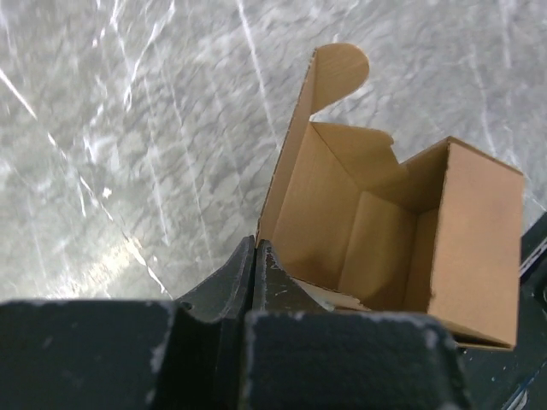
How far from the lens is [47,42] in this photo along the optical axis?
0.256 m

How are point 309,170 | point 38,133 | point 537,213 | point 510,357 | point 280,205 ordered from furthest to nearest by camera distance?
1. point 537,213
2. point 510,357
3. point 38,133
4. point 309,170
5. point 280,205

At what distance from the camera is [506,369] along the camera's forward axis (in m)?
0.299

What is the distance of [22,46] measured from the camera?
0.251 meters

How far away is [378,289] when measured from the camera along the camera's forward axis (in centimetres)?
26.0

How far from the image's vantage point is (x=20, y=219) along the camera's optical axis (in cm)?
23.5

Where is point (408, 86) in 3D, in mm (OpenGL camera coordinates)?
(132, 117, -322)

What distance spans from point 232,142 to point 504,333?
22.1 centimetres

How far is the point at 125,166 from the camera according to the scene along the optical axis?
255mm

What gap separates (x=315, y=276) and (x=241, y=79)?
0.576 ft

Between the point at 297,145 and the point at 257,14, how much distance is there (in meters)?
0.168

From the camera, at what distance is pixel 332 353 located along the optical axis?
3.1 centimetres

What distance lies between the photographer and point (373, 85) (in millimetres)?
313

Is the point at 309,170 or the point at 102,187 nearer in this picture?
the point at 309,170

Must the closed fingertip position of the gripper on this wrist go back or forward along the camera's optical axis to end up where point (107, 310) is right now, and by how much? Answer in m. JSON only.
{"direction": "back", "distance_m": 0.116}

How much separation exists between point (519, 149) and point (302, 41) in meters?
0.247

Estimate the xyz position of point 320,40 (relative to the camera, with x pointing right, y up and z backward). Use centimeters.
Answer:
(4.4, 15.4, -30.8)

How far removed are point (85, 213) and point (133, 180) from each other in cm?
4.2

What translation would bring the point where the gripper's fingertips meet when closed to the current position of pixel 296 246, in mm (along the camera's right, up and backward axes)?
(21, -7, -64)

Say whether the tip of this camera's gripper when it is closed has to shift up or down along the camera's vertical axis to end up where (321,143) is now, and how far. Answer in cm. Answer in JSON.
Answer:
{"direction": "up", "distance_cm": 6.1}

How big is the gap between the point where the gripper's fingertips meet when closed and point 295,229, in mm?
66

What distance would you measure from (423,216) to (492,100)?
0.173 m

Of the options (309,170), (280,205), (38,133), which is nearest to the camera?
(280,205)

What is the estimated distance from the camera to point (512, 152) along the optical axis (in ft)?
1.108

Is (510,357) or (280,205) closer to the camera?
(280,205)

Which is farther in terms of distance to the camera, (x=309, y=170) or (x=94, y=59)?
(x=94, y=59)

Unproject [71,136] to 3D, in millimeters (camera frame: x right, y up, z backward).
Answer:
(-152, 54, -250)
